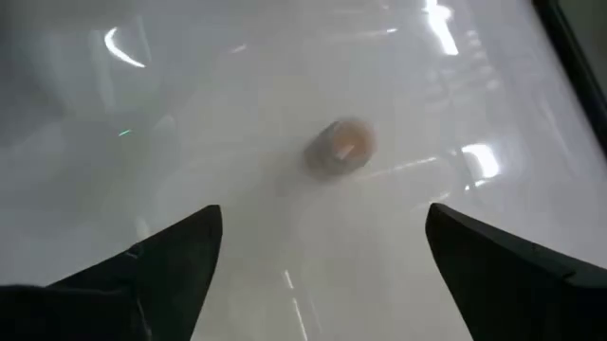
Between the spot at pixel (101,93) and the round tan-topped jar at (342,147), which is nearer the lens?

spot at pixel (101,93)

Between the spot at pixel (511,80) and the spot at pixel (336,183), which is nearer the lens?

spot at pixel (336,183)

Between the spot at pixel (474,278) and the spot at pixel (272,256), which is nearer the lens?

spot at pixel (474,278)

Between the spot at pixel (560,47) and the spot at pixel (222,17), which is nearer the lens?

spot at pixel (222,17)

